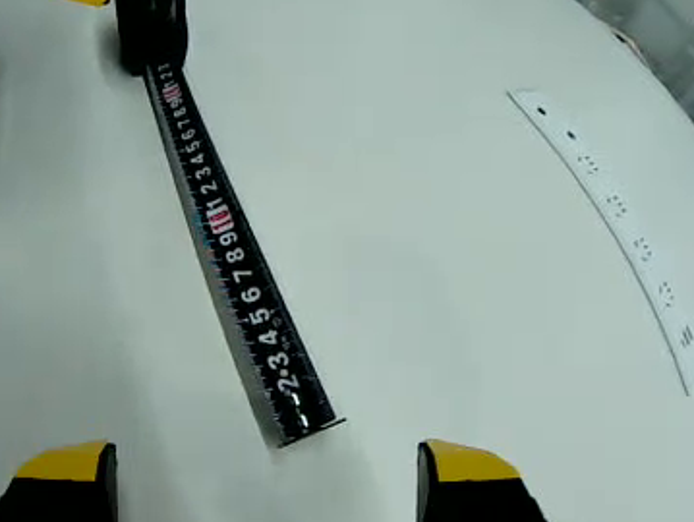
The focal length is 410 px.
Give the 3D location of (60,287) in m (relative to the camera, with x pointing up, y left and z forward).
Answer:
(-0.013, 0.128, 0.152)

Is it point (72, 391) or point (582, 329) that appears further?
point (582, 329)

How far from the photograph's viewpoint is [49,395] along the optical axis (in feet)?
0.427

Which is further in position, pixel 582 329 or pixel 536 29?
pixel 536 29

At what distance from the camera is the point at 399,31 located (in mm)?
326

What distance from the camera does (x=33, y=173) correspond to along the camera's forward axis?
0.173m

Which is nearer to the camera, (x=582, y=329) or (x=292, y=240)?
(x=292, y=240)

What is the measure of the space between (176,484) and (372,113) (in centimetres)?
23.7

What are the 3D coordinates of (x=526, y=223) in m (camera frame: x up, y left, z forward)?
(0.024, -0.118, 0.247)

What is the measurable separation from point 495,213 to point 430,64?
0.149 metres

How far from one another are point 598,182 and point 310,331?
283mm

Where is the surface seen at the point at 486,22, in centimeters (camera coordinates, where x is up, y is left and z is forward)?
(27.2, -17.4, 40.0)

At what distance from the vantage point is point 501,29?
1.319 ft

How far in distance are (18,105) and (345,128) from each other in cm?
22.0

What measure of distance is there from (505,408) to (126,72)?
304 mm

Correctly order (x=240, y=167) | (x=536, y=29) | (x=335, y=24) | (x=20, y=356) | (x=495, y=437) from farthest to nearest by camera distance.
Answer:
(x=536, y=29) → (x=335, y=24) → (x=240, y=167) → (x=495, y=437) → (x=20, y=356)

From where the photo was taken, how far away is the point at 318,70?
267mm

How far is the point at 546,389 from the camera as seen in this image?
0.196 m

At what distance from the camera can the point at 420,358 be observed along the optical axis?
0.185 meters

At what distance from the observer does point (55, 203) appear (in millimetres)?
169

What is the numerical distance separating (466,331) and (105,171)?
0.206 meters

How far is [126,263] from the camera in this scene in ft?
0.548

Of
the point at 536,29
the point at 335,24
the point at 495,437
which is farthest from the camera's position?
the point at 536,29
